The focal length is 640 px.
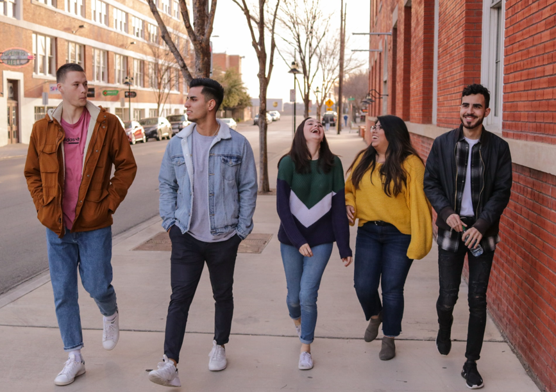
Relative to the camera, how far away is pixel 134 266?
24.4 ft

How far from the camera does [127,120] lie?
176 feet

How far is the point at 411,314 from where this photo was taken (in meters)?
5.68

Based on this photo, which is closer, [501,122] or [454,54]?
[501,122]

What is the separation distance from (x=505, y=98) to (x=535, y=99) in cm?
92

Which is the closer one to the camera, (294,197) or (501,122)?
(294,197)

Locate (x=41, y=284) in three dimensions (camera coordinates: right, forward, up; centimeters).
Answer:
(-246, 666, -92)

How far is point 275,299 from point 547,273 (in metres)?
2.75

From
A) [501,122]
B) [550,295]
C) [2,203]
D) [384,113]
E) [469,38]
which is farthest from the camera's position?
[384,113]

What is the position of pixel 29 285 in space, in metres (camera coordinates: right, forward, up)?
(-2.55, 6.60, -0.93)

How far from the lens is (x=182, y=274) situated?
4.19 meters

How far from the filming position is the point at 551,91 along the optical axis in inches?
160

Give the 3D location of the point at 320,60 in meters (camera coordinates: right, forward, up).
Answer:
(3.00, 45.53, 9.63)

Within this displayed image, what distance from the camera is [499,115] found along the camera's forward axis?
632cm

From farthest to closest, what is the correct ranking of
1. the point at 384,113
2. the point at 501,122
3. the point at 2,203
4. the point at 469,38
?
the point at 384,113
the point at 2,203
the point at 469,38
the point at 501,122

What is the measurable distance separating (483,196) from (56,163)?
9.03 feet

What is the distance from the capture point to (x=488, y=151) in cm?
409

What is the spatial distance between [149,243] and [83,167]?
4730mm

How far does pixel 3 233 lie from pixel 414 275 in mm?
6397

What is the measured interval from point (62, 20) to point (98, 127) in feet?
131

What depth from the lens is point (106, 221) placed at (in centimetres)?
439

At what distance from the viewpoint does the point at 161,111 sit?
6300 centimetres

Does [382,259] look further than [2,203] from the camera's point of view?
No
